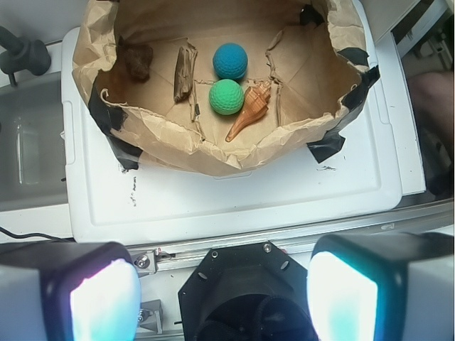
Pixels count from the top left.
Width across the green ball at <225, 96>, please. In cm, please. 4.0 cm
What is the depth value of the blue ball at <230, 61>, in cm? 25.9 cm
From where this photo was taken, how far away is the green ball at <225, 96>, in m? 0.255 m
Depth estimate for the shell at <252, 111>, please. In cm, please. 26.7 cm
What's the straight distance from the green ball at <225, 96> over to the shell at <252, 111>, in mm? 35 mm
